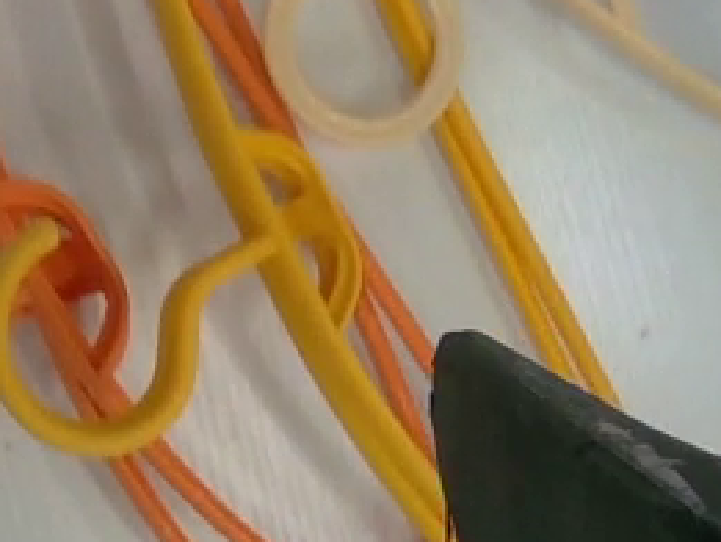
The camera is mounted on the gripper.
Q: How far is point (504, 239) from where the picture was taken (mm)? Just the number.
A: 401
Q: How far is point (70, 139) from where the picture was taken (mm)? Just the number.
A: 347
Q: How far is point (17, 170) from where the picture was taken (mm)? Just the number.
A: 339
